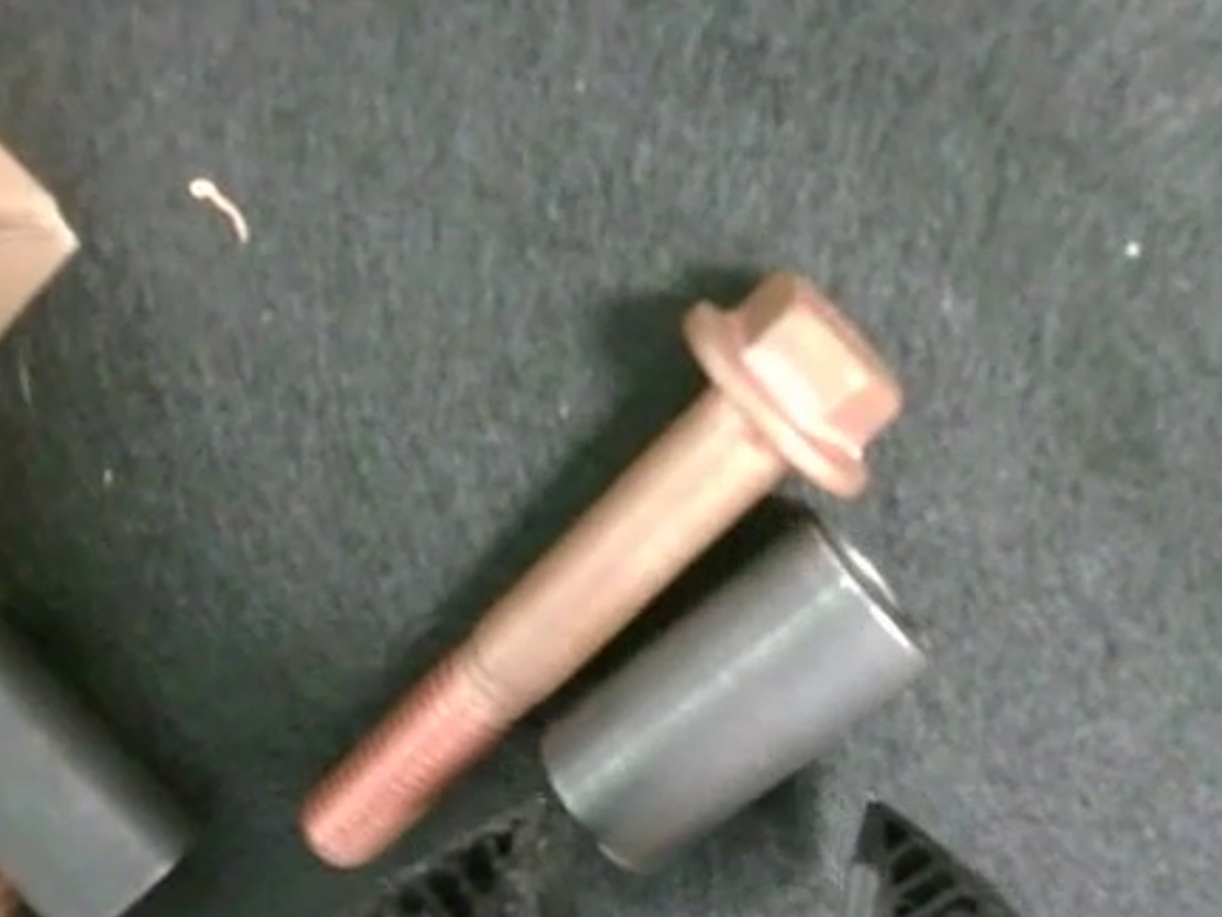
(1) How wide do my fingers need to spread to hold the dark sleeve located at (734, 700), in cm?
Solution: 1.9 centimeters
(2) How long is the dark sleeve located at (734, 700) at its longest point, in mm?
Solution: 39 millimeters
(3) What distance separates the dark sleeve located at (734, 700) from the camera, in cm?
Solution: 12.5 centimeters
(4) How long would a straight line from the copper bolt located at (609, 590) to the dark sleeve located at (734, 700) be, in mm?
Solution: 16 millimeters
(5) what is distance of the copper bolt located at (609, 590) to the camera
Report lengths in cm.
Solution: 12.6 centimeters
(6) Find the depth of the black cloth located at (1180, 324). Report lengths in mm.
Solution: 115 millimeters
